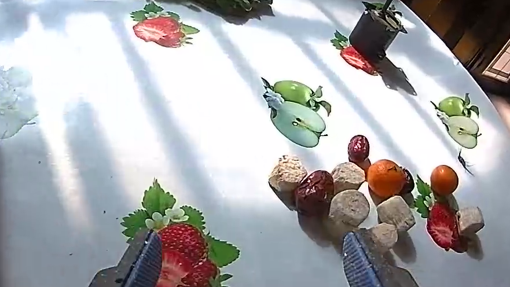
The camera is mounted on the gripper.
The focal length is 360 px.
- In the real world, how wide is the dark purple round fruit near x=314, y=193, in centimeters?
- The span of the dark purple round fruit near x=314, y=193 from edge to edge is 3 cm.
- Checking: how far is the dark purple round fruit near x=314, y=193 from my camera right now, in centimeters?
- The dark purple round fruit near x=314, y=193 sits 26 cm from the camera.
